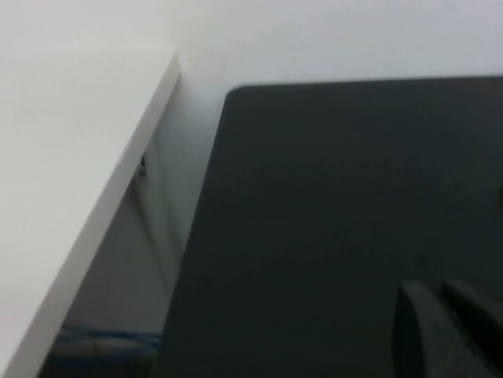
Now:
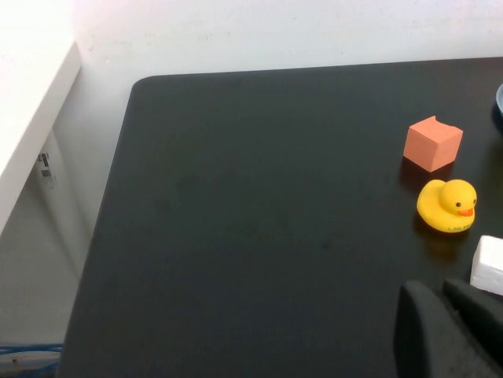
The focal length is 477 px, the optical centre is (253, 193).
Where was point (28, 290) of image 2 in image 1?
[119, 286]
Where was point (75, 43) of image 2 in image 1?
[176, 53]
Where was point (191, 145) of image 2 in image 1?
[283, 151]
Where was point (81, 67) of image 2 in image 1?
[180, 76]
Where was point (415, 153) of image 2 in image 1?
out of view
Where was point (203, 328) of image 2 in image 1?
[296, 329]
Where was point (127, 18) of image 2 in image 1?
[226, 29]
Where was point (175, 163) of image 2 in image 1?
[267, 168]
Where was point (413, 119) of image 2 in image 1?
out of view
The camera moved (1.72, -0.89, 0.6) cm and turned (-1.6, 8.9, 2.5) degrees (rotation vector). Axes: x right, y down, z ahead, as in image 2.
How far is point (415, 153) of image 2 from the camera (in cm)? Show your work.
In image 1: out of view, so can't triangulate
Estimated depth: about 50.7 cm
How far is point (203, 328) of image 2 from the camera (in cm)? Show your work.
In image 1: (296, 329)
Lens distortion: small
Corrected for the turn = (296, 329) rotated by (1.6, -8.9, -2.5) degrees = (227, 314)
Shift in x = 227 - 203 = 24 px
Pixels from centre = 227 - 253 = -26 px
Depth = (focal length * move right - pixels from centre * move ahead) / shift = (477 * 1.72 - (-26) * 0.6) / 24 = (820.44 - (-15.6)) / 24 = 836.04 / 24 = 34.8 cm
